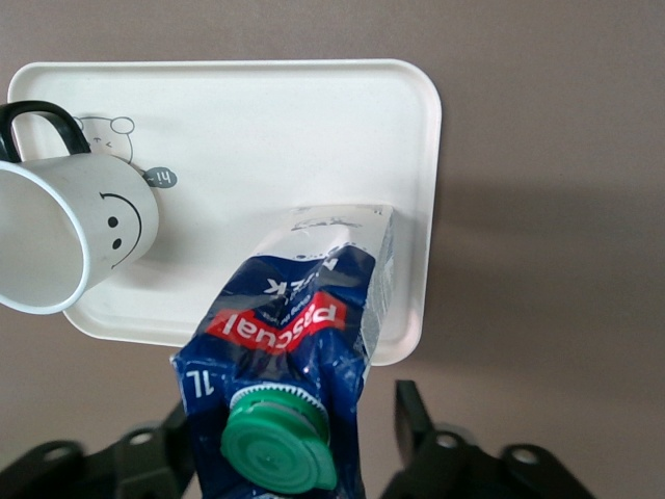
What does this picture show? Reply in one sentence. A blue and white Pascual milk carton with a green cap sits between black gripper fingers above a white tray, with a white smiley-face mug lying on its side at the left.
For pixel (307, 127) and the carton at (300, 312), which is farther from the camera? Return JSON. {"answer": "pixel (307, 127)"}
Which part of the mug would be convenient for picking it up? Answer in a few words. Its black handle
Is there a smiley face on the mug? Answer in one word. Yes
